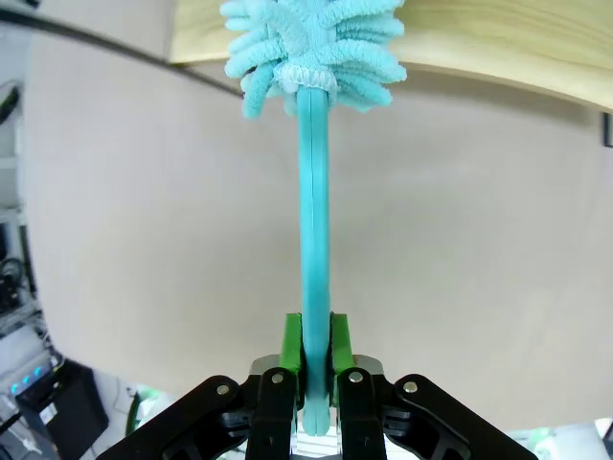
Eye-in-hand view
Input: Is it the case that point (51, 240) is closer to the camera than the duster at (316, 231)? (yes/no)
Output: no
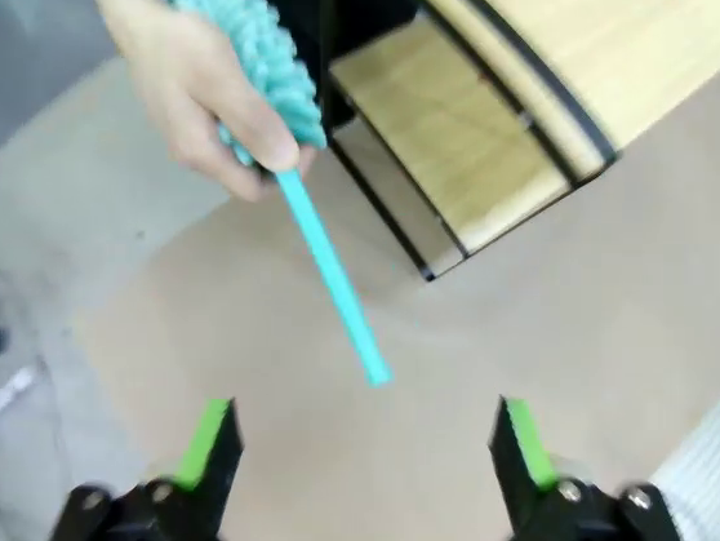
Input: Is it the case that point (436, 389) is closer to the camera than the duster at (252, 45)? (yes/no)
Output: no
